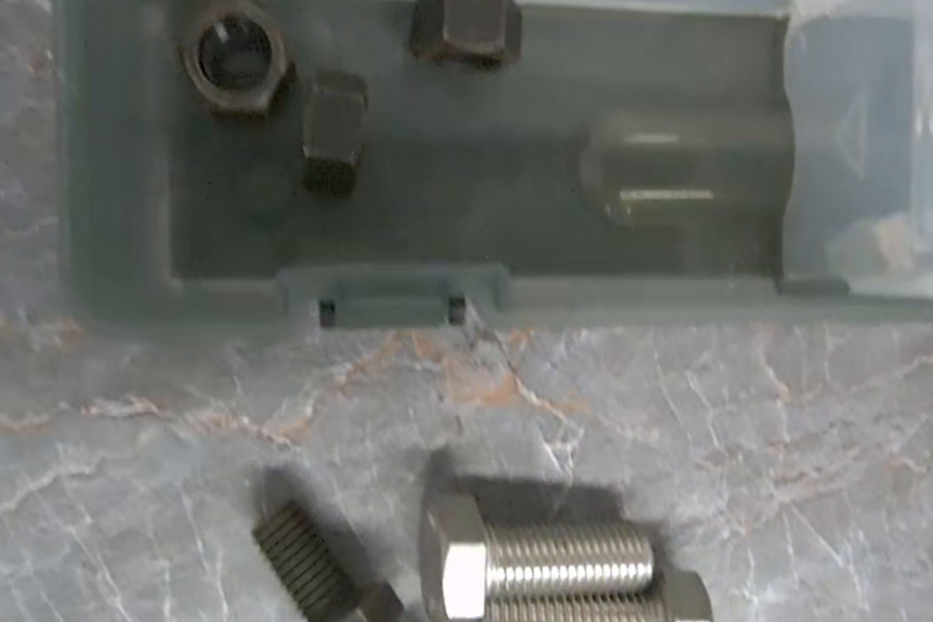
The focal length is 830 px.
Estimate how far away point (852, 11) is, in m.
0.16
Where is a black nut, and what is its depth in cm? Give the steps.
Location: (462, 20)
Opposite edges: (411, 21), (521, 32)
Size in the image = √((521 - 411)² + (32 - 21)²) = 111 px
Actual size ≈ 2.2 cm
Distance from the camera = focal length · actual size / size in the image = 830 · 2.2 / 111 = 16.5 cm
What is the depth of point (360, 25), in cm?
17.4
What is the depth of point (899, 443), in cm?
19.8
